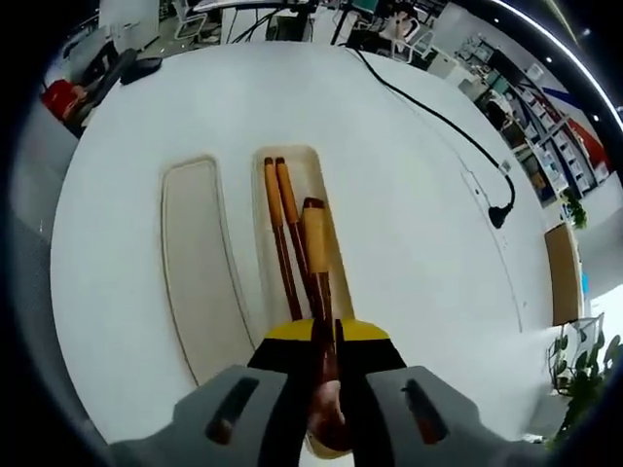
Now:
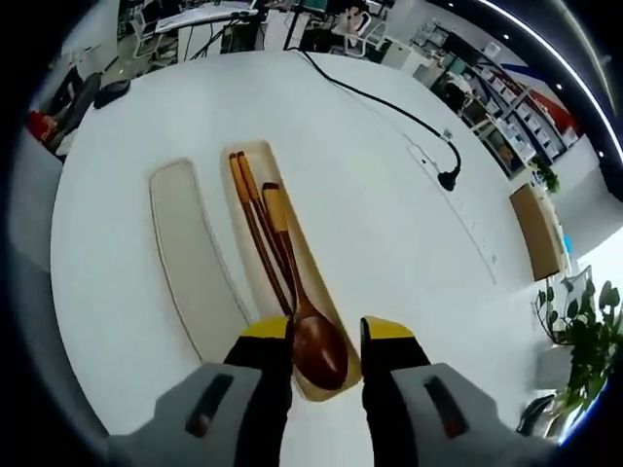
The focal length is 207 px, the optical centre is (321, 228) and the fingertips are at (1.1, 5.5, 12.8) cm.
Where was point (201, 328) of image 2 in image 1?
[198, 347]
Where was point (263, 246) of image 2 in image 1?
[291, 277]
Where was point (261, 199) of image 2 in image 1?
[299, 218]
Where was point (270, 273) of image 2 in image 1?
[293, 304]
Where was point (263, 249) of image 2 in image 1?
[290, 279]
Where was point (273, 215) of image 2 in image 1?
[311, 242]
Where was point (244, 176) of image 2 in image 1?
[282, 188]
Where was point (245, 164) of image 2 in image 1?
[285, 174]
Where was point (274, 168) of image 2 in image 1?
[318, 182]
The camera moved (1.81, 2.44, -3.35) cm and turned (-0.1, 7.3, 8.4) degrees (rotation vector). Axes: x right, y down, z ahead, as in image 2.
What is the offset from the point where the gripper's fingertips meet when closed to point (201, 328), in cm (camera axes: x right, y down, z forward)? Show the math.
Match in image 1: (198, 347)
Lens distortion: too large to triangulate
Depth ≈ 12.6 cm
Right of the camera ≈ -9.3 cm
Down from the camera ≈ 7.8 cm
Offset = (right, down, depth) - fingertips = (-9.3, 7.8, 12.6) - (1.1, 5.5, 12.8) = (-10.4, 2.3, -0.2) cm
Between the fingers? no
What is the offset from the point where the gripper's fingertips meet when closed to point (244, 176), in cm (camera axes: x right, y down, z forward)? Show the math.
Match in image 1: (282, 188)
Lens distortion: too large to triangulate
Depth ≈ 18.5 cm
Right of the camera ≈ -7.4 cm
Down from the camera ≈ -5.0 cm
Offset = (right, down, depth) - fingertips = (-7.4, -5.0, 18.5) - (1.1, 5.5, 12.8) = (-8.5, -10.5, 5.7) cm
Between the fingers? no
